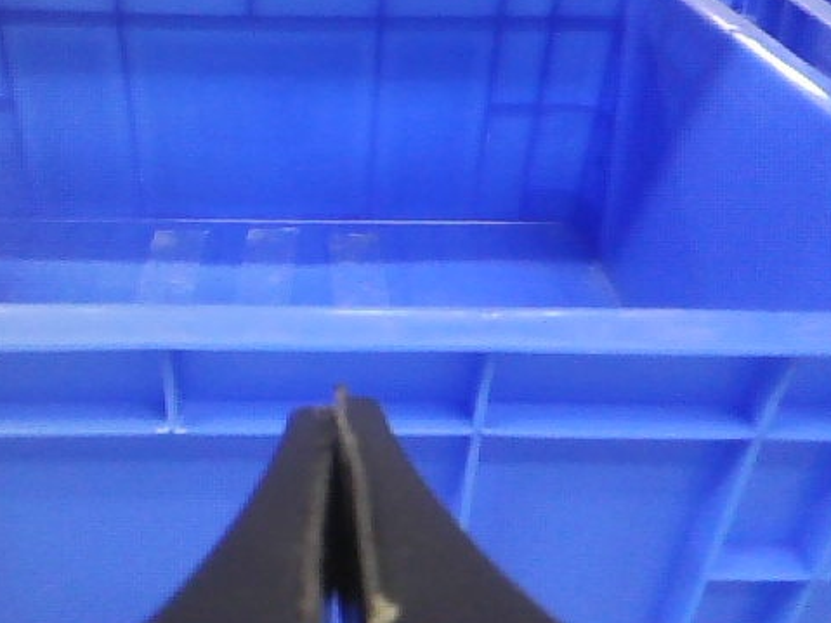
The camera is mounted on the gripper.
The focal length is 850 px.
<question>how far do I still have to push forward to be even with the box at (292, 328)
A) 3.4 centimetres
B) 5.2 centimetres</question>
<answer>B) 5.2 centimetres</answer>
